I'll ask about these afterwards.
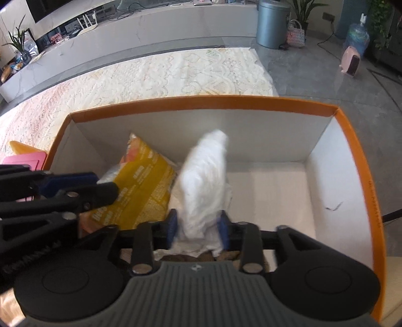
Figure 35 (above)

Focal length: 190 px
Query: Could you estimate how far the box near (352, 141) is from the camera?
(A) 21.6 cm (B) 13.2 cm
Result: (B) 13.2 cm
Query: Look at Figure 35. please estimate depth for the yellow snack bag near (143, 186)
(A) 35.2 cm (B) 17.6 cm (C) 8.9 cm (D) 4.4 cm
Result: (B) 17.6 cm
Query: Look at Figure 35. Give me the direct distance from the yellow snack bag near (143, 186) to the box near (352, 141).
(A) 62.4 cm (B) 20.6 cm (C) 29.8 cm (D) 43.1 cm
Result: (B) 20.6 cm
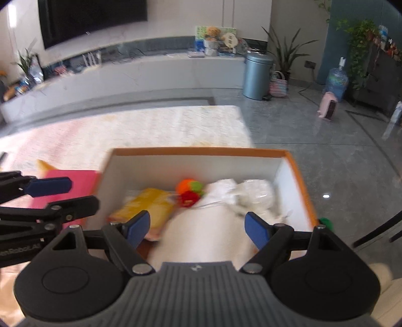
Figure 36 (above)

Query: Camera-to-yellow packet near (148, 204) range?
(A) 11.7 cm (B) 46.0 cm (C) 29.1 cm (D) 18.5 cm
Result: (C) 29.1 cm
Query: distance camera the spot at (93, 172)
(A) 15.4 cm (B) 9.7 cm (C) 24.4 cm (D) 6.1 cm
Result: (C) 24.4 cm
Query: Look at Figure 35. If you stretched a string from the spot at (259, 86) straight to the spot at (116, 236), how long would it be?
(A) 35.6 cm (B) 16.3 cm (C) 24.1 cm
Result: (A) 35.6 cm
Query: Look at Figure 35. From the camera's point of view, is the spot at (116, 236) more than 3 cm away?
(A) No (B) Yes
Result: (B) Yes
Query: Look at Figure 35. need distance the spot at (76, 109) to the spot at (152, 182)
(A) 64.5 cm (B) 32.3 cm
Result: (B) 32.3 cm
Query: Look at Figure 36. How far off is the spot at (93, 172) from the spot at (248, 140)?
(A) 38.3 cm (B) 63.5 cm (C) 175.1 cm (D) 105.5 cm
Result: (A) 38.3 cm
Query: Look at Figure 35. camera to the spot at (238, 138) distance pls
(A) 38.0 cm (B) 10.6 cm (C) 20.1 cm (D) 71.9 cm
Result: (C) 20.1 cm
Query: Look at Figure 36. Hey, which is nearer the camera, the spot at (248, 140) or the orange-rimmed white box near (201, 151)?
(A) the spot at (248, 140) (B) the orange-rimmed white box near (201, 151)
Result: (B) the orange-rimmed white box near (201, 151)
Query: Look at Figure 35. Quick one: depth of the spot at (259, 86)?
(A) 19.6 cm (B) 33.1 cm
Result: (B) 33.1 cm
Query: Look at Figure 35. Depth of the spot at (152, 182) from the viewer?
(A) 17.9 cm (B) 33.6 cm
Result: (A) 17.9 cm
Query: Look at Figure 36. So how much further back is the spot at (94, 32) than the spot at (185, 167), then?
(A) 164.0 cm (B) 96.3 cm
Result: (B) 96.3 cm
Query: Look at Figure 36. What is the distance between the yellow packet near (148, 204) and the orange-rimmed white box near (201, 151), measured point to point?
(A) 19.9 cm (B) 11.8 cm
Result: (B) 11.8 cm
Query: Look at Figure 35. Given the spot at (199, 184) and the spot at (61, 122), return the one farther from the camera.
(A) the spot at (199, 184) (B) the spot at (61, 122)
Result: (B) the spot at (61, 122)
